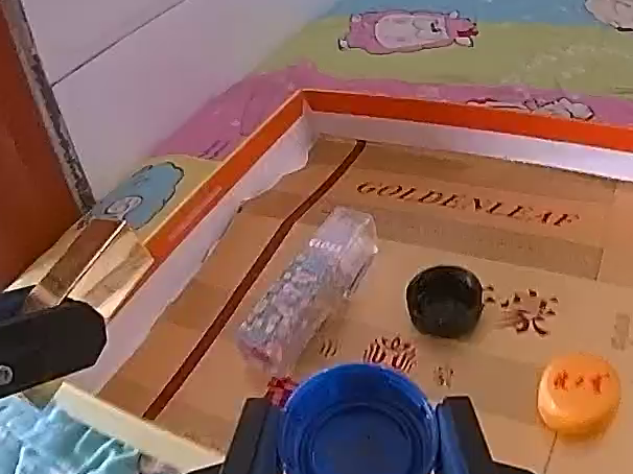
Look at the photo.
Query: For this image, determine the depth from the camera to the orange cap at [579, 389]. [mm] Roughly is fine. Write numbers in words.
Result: Two hundred eleven millimetres
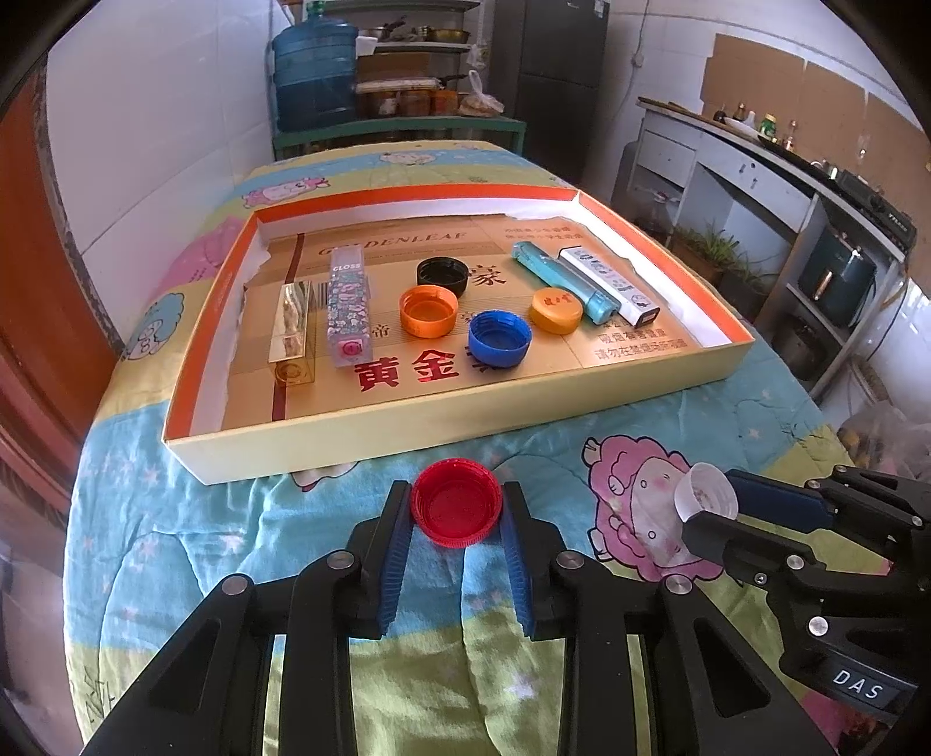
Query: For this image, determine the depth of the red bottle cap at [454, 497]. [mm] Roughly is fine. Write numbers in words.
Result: One hundred twenty-five millimetres
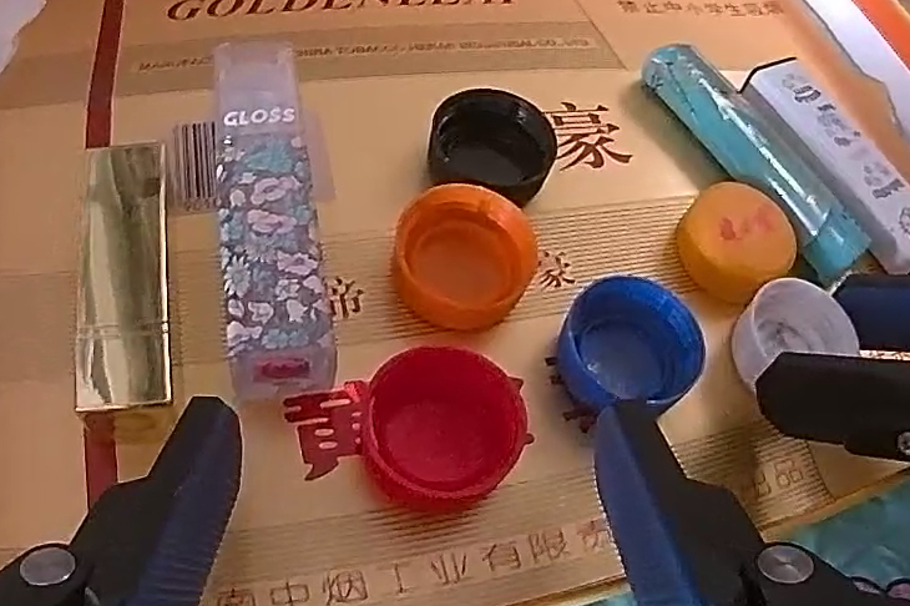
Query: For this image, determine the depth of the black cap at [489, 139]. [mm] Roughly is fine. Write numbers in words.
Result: One hundred eighty-five millimetres
